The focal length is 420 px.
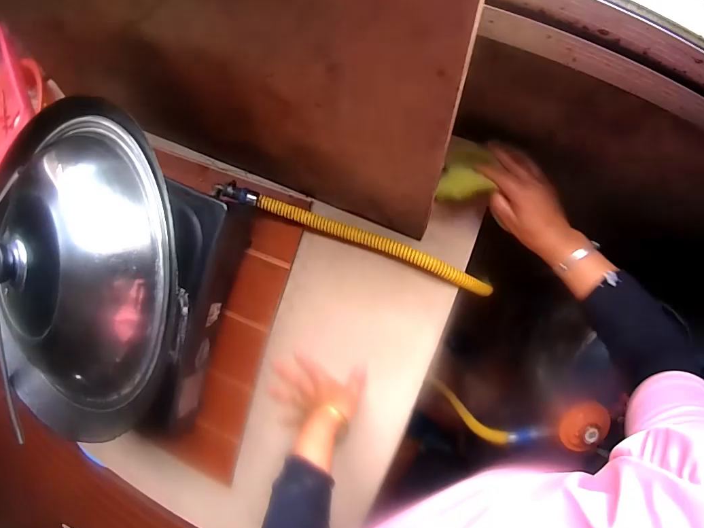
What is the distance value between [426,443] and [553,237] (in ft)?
2.952

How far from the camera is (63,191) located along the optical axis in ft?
1.362

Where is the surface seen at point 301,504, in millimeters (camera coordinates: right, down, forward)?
(-58, 252, 384)

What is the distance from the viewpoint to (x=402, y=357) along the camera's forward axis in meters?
0.560

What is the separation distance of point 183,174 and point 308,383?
0.371m

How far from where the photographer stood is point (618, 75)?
25.8cm

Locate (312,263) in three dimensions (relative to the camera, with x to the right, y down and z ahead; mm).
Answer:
(-56, -1, 595)

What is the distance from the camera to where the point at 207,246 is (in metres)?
0.491

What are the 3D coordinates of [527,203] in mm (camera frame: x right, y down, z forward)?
(194, -65, 431)

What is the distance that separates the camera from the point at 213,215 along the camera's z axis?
1.609ft

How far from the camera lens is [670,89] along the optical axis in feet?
0.773

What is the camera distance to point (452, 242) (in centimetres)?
56.5

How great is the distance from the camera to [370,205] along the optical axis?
0.543m

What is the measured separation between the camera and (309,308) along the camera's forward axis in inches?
23.42

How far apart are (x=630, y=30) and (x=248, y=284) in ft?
1.822

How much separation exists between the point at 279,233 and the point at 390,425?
0.310m
